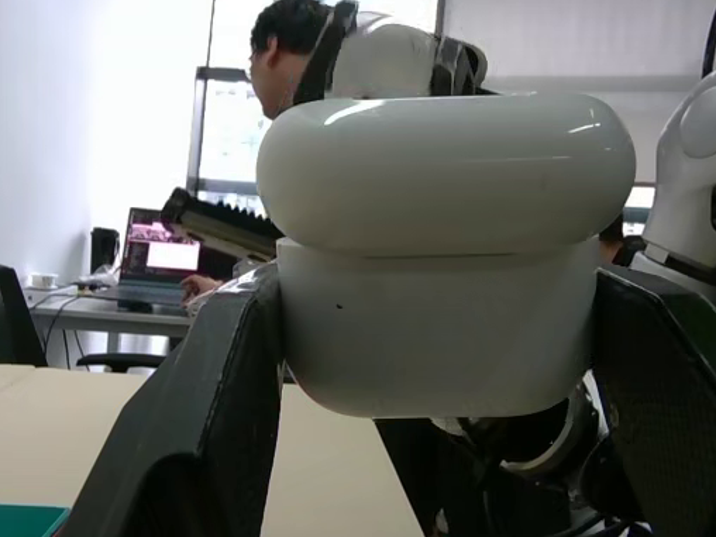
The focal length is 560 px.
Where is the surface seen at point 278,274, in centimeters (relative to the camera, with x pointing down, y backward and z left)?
(0.1, -9.7, 1.4)

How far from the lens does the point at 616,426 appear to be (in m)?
0.085

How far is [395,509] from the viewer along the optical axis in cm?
42.3

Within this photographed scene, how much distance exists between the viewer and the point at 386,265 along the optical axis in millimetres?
86

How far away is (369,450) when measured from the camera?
20.78 inches

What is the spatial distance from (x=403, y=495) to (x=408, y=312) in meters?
0.398

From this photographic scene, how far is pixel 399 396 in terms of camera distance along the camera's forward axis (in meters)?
0.091

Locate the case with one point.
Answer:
(441, 272)

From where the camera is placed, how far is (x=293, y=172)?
0.257 ft

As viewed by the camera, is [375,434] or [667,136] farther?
[375,434]

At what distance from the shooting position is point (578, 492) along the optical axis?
1.005 ft

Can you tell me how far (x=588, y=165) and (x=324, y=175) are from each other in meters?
0.036

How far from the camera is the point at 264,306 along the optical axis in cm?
8.9

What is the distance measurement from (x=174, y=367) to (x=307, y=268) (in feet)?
0.089

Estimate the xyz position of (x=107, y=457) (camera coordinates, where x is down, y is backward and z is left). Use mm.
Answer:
(20, -61, 27)

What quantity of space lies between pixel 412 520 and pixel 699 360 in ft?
1.252

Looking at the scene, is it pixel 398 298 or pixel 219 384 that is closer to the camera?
pixel 219 384

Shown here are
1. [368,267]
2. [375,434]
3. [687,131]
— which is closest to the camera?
[368,267]
